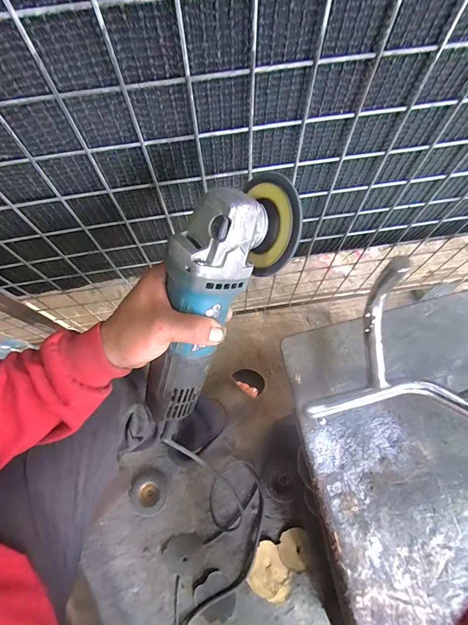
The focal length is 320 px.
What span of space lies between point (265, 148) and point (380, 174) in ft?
0.57

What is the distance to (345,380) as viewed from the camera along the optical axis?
0.45m

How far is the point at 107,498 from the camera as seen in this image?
0.72 metres

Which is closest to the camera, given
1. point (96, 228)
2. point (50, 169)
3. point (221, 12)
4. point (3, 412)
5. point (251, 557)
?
point (221, 12)

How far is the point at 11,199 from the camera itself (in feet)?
1.27

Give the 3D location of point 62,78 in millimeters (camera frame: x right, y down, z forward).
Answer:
(-146, -199, 273)

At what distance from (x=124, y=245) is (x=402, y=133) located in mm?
395

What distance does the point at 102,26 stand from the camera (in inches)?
9.24

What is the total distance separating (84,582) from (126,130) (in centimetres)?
57.2

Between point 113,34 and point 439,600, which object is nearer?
point 113,34

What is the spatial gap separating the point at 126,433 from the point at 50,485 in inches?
3.92

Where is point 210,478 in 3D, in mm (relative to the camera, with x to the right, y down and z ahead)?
(-58, 411, 798)

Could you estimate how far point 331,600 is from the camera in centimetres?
67.2

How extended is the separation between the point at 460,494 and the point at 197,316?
391 millimetres

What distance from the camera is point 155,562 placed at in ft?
2.42

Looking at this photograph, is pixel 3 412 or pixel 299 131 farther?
pixel 299 131

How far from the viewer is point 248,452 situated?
2.658 feet

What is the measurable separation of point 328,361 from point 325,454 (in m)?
0.12

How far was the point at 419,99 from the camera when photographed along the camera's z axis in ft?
1.10

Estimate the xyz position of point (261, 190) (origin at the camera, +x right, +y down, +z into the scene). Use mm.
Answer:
(25, -110, 290)

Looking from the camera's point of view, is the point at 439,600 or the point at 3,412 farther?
the point at 439,600

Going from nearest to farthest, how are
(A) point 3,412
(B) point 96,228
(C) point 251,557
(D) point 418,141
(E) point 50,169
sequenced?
1. (A) point 3,412
2. (E) point 50,169
3. (D) point 418,141
4. (B) point 96,228
5. (C) point 251,557

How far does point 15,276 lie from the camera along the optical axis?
0.55 metres
